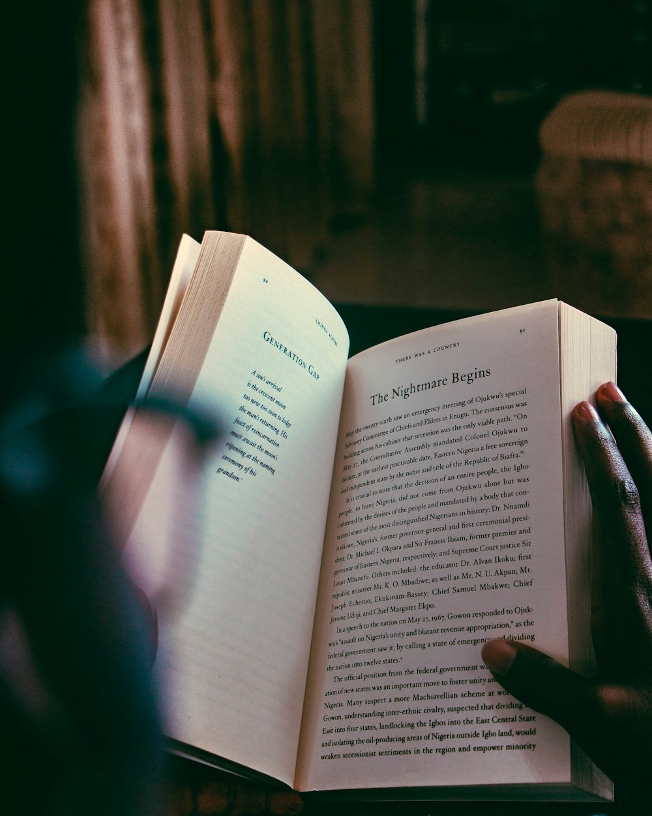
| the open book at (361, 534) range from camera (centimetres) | 36.8 |
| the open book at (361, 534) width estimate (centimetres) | 23.0 |
